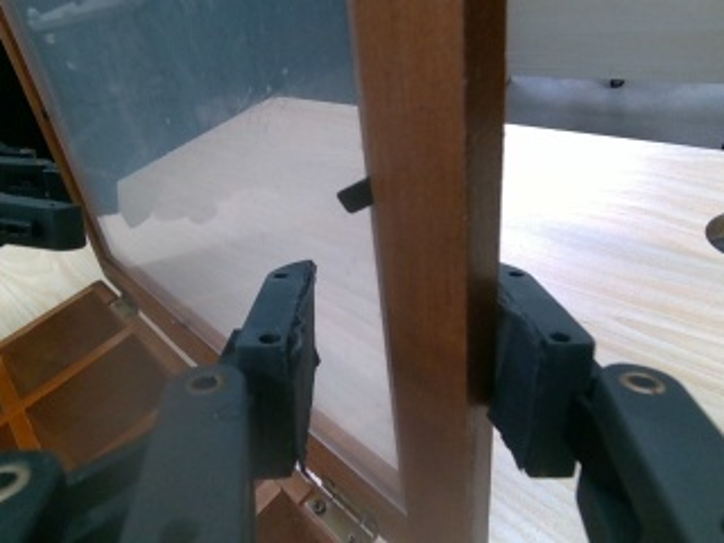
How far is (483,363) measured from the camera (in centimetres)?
8.1

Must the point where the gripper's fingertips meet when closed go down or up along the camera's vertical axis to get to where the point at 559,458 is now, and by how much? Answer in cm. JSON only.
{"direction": "down", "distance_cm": 2.1}

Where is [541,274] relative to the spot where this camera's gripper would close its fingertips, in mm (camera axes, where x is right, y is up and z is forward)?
(95, 7, 167)

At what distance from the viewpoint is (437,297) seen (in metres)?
0.075

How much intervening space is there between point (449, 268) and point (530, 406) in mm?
25

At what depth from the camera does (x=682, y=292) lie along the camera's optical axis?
0.811 ft

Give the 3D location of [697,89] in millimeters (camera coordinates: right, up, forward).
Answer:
(1378, 748, 2033)

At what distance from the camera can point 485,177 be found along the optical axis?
66 mm

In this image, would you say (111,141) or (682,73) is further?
(682,73)

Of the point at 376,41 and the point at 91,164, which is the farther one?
the point at 91,164

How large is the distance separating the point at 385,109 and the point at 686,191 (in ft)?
1.027

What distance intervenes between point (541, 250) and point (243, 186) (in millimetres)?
222

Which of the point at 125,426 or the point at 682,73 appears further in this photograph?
the point at 682,73

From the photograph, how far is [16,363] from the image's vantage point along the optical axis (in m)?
0.258

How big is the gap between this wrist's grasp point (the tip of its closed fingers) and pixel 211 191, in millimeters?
70

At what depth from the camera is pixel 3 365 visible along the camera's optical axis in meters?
0.254

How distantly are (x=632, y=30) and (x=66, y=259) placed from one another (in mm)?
2413

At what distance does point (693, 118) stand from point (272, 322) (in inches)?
88.96

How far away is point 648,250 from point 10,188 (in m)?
0.366

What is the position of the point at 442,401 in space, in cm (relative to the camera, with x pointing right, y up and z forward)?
(1.4, -2.2, 8.3)

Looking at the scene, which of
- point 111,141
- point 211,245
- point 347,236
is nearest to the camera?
point 347,236

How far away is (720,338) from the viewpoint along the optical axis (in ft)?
0.728

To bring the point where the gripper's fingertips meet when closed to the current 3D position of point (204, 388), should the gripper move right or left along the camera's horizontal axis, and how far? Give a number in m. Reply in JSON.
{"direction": "left", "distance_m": 0.028}

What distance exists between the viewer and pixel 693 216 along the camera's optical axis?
28.8 cm

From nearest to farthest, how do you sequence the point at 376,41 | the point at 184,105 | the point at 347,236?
the point at 376,41 → the point at 347,236 → the point at 184,105

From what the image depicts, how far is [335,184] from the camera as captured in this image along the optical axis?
83mm

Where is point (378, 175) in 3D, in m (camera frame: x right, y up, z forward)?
(0.002, 0.014, 0.072)
